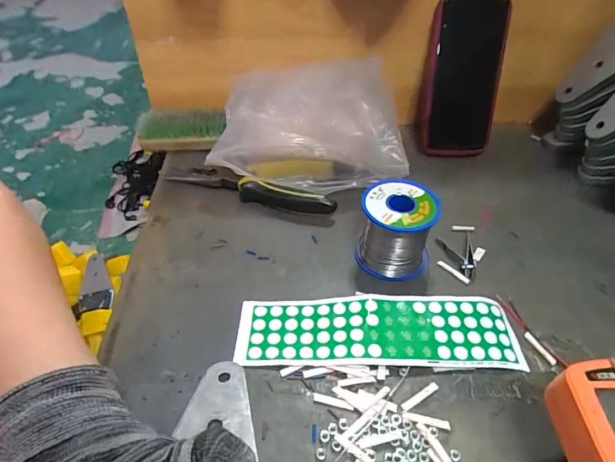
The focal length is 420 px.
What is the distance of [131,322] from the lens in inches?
13.30

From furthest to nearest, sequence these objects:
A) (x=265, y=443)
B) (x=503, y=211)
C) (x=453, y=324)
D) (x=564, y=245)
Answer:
(x=503, y=211) > (x=564, y=245) > (x=453, y=324) > (x=265, y=443)

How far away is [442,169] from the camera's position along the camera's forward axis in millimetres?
508

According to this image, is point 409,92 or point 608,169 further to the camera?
point 409,92

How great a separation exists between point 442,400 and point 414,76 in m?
0.401

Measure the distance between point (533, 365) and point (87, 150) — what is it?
215.3cm

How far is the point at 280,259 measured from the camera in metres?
0.391

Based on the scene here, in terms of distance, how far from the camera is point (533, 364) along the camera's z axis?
31.4cm

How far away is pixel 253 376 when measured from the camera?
0.305 m

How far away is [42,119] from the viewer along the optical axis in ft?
7.522

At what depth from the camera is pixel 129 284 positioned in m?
0.366

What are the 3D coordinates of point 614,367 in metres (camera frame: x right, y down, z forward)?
(0.172, 0.077, 0.229)

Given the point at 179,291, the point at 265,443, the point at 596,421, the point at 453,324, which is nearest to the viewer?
the point at 596,421

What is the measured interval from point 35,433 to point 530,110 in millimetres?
647

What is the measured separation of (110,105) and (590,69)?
2.435 metres

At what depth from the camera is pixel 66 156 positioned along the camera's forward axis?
203.5cm

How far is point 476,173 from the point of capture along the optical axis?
50.5 cm

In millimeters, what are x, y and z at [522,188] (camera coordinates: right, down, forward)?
(250, -49, 488)

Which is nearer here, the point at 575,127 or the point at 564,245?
the point at 564,245

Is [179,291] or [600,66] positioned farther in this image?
[600,66]

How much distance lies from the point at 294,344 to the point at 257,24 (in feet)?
1.280

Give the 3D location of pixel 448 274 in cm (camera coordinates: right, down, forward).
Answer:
(12.9, 4.1, 37.9)

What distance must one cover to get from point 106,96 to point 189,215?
2.404 meters
